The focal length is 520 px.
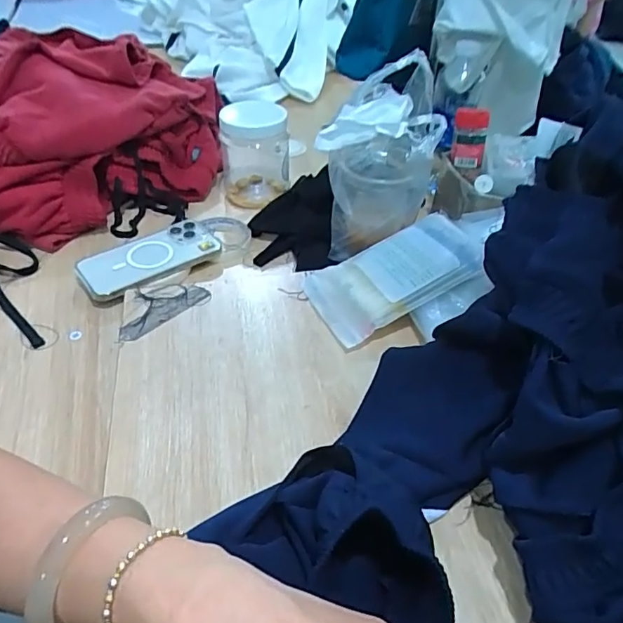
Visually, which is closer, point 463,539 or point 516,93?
point 463,539

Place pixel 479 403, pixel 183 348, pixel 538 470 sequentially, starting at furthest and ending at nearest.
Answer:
1. pixel 183 348
2. pixel 479 403
3. pixel 538 470

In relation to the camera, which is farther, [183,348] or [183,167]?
[183,167]

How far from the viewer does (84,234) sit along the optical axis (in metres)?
0.680

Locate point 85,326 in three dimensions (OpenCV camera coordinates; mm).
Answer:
(-247, 16, 567)

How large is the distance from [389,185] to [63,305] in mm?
386

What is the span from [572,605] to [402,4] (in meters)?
0.749

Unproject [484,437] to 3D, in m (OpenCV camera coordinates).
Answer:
(0.123, 0.089, 0.366)

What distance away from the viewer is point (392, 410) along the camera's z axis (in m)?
0.408

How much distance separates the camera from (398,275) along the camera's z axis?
515 millimetres

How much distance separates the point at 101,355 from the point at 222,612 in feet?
1.267

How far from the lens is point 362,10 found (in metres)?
0.750

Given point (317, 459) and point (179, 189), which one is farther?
point (179, 189)

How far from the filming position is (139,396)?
0.448 m

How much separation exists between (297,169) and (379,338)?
50.9 centimetres

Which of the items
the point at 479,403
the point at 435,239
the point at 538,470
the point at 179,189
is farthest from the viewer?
the point at 179,189

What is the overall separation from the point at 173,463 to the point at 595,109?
1.452 ft

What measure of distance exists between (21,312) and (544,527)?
0.551 metres

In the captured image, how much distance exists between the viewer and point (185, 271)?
63.3 cm

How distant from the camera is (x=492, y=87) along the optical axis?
0.744 m

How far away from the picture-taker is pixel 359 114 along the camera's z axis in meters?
0.536

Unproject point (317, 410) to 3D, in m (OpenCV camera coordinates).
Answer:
(0.005, 0.085, 0.444)

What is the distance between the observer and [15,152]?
0.631m
